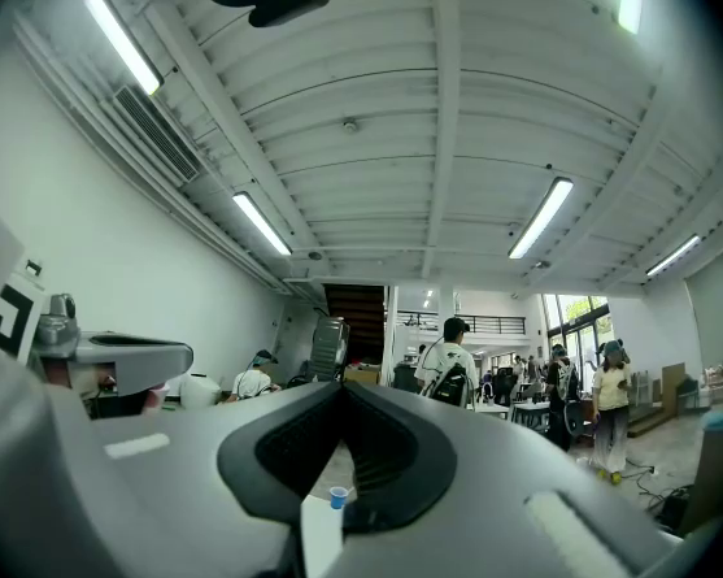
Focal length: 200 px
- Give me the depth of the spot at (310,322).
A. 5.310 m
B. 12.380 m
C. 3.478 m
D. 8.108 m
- A.
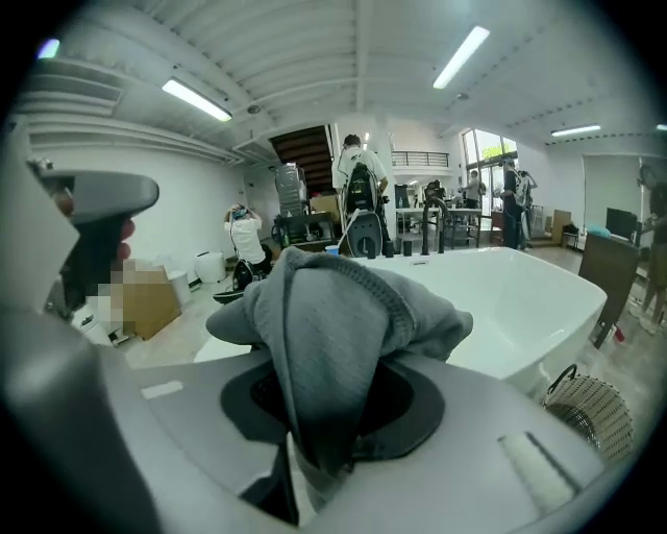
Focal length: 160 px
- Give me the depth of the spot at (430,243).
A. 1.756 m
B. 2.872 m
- B.
